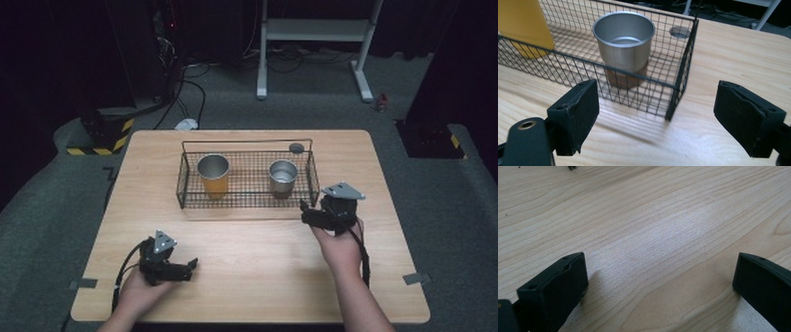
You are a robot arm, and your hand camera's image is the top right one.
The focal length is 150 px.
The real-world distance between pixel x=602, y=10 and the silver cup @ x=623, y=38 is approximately 199 mm.
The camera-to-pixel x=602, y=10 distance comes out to 386 mm.
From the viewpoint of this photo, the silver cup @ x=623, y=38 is 241 mm away.
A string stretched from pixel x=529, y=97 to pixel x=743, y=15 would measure 2162 mm.
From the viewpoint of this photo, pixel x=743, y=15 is 1724 mm away.
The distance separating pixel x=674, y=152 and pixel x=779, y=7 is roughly 2071 mm.
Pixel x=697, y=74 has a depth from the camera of 262 mm.
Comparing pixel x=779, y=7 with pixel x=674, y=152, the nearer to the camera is pixel x=674, y=152.
